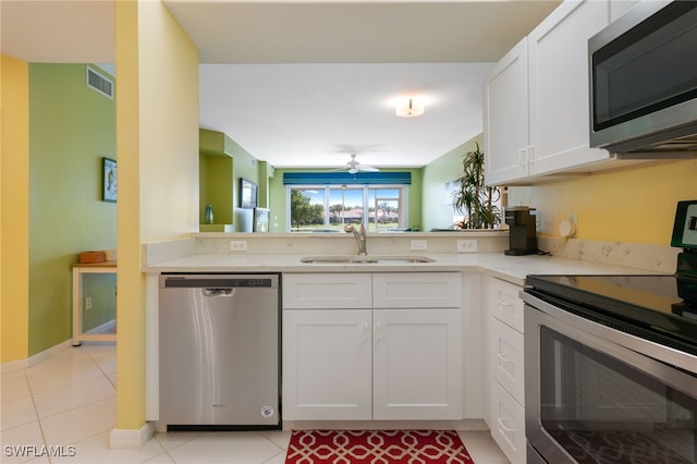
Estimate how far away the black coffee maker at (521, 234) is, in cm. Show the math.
Endpoints: (520, 206), (521, 255)
Real span: about 29.7 cm
Span in pixels = sqrt((521 - 520)^2 + (255 - 206)^2) = 49 px
Focal length: about 350 px
Distance from the camera = focal length * real span / span in pixels = 350 * 29.7 / 49 = 212.1 cm
